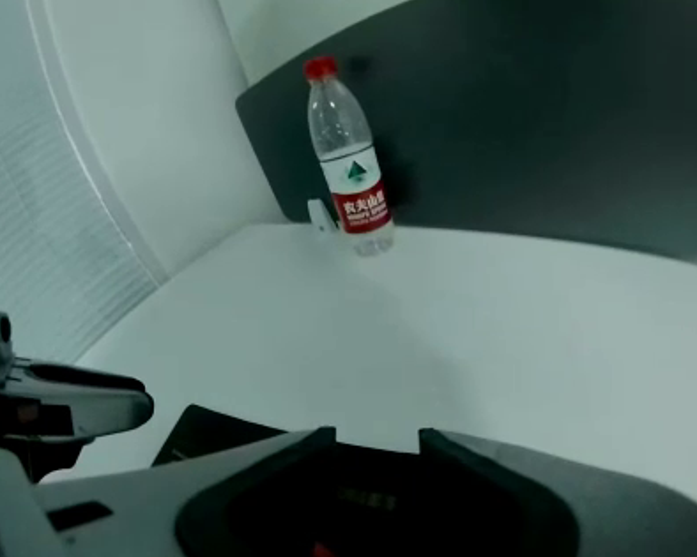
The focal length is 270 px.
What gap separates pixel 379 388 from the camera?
181mm

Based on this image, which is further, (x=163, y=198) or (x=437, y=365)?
(x=163, y=198)

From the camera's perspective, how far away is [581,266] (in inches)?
7.89

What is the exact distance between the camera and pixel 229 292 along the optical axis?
39.6cm

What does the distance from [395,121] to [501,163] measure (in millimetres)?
121

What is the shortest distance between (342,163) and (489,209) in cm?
16.8

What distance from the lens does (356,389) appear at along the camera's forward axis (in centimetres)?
18.7

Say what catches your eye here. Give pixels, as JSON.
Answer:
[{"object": "dark panel", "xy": [604, 122]}]

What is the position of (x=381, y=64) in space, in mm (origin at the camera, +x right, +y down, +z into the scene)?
(28, -219, 234)

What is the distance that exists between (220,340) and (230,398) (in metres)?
0.099

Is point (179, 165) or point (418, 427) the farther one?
point (179, 165)

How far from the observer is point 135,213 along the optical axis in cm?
50.9

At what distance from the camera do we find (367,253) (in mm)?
336

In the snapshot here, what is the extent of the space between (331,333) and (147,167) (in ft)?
1.941

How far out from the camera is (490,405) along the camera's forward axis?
0.141 meters

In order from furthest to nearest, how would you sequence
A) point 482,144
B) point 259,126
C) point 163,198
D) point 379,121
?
point 163,198 > point 259,126 > point 379,121 > point 482,144

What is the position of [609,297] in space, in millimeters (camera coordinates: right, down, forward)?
(216, 12, 162)

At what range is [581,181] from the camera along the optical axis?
0.183 m
